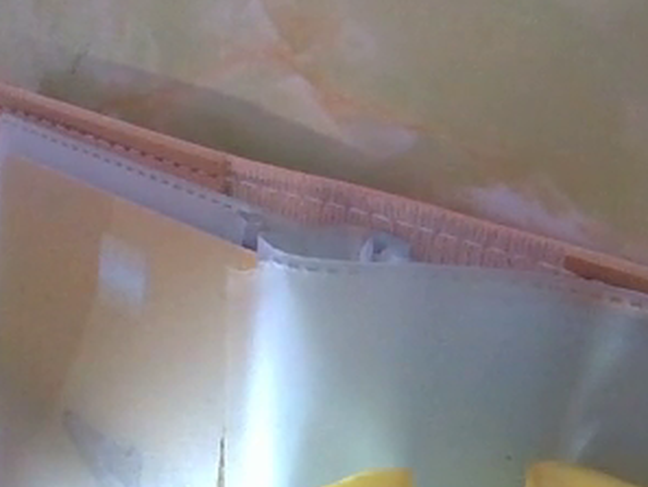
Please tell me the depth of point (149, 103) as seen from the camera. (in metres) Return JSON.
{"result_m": 0.126}
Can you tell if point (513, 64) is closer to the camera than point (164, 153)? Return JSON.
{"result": true}
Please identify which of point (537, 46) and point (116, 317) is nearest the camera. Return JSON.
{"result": "point (537, 46)"}
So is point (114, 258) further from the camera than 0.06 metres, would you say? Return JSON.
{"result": true}
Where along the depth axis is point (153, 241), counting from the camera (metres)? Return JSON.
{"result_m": 0.117}
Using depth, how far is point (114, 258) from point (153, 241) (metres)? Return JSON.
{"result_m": 0.008}
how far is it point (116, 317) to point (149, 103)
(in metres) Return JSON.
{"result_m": 0.030}
